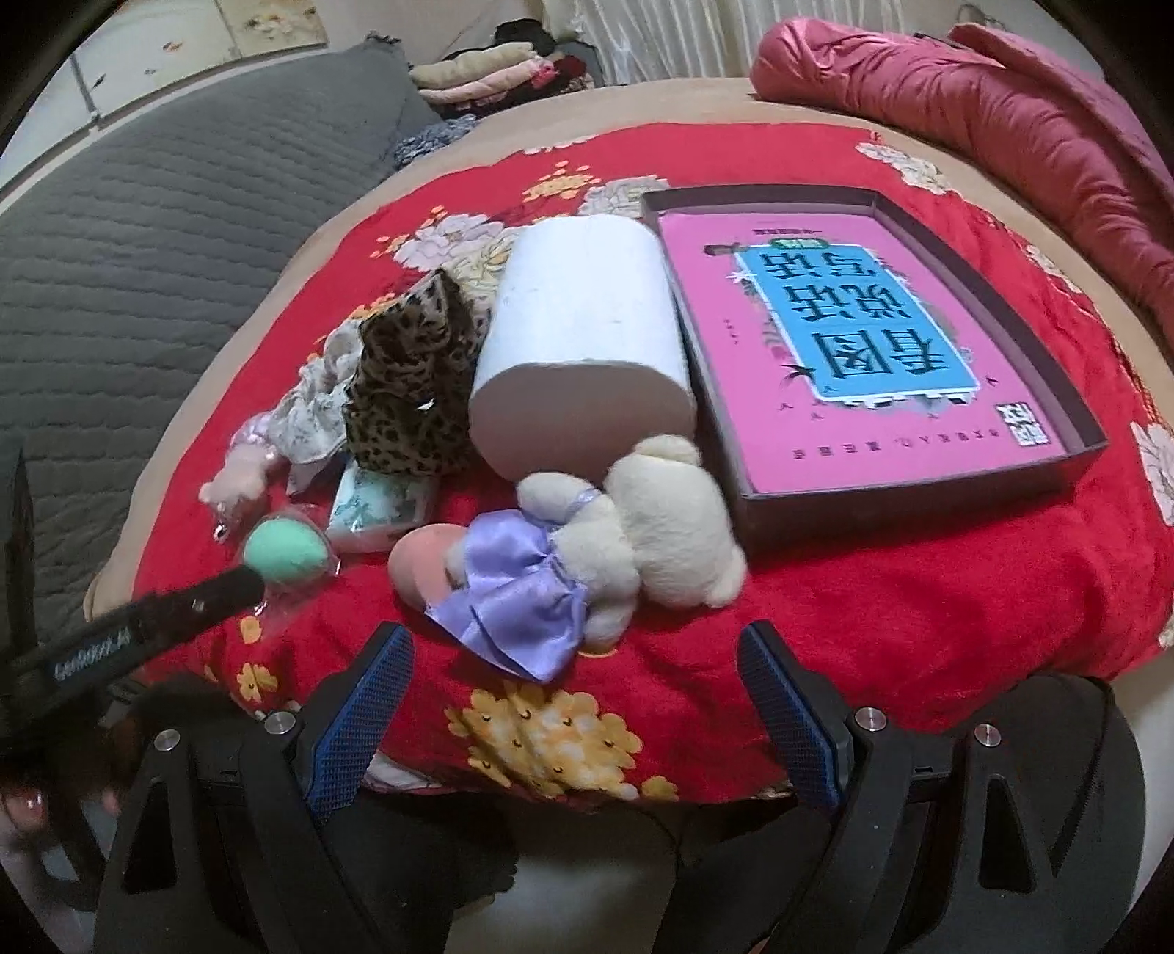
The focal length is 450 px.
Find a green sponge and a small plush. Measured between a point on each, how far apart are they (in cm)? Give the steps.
Green sponge: at (287, 551), depth ≈ 19.9 cm
Small plush: at (552, 577), depth ≈ 14.9 cm
Offset across the image ≈ 14.2 cm
Depth offset = 19.9 − 14.9 = 5.0 cm
Distance = √(offset across the image² + depth offset²) = √(14.2² + 5.0²) = 15.1 cm
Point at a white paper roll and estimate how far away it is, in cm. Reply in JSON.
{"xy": [580, 369], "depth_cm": 15.2}
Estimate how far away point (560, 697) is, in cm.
16.4
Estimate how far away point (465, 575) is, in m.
0.160
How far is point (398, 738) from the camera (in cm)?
18.6
